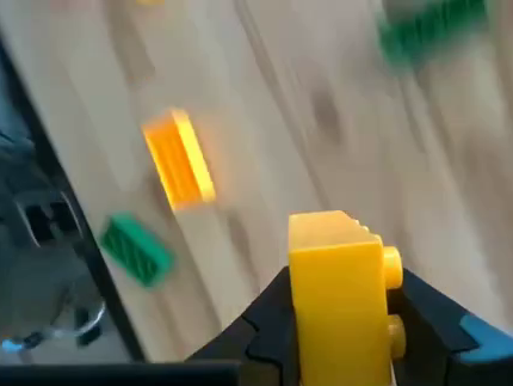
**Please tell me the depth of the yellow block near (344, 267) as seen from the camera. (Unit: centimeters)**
7.9 cm

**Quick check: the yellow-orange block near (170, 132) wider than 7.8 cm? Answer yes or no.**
no

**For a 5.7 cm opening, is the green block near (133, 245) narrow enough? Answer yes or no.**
yes

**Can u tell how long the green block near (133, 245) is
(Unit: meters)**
0.065 m

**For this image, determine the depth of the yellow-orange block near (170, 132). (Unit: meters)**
0.298 m

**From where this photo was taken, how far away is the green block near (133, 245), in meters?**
0.329 m

